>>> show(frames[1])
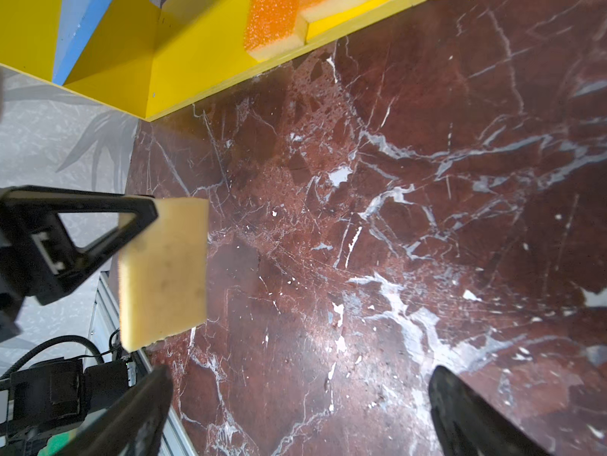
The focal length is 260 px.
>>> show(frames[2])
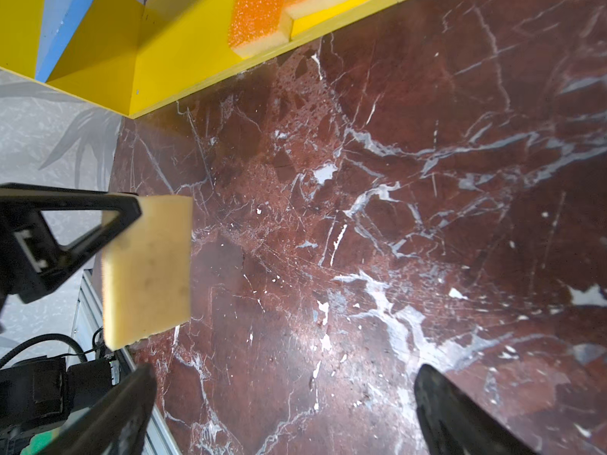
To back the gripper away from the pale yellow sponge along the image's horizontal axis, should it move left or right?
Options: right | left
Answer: right
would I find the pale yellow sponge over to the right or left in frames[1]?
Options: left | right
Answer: left
